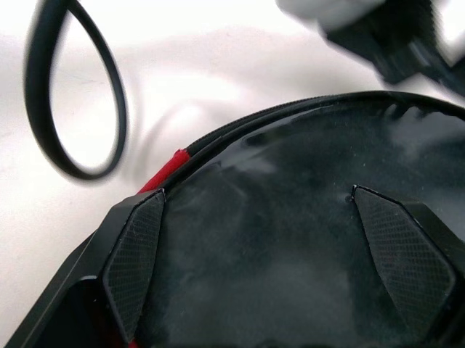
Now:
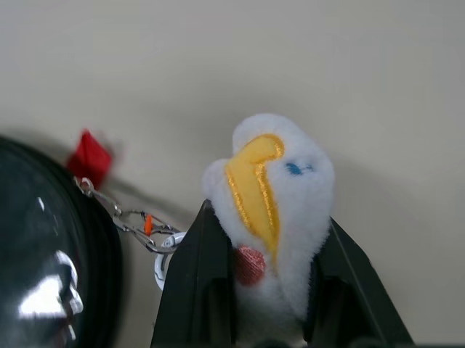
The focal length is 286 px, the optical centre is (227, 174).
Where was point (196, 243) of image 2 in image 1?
on the gripper
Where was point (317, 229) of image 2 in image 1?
moved
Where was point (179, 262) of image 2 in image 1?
on the gripper
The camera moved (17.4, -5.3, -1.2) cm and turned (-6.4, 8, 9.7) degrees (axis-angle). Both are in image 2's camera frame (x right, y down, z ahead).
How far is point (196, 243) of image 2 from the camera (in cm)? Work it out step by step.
Match in image 1: it moves with the camera, so can't triangulate
Depth ≈ 6.4 cm
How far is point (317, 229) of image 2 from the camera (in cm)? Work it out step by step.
Match in image 1: it moved, so can't triangulate
Depth ≈ 6.5 cm
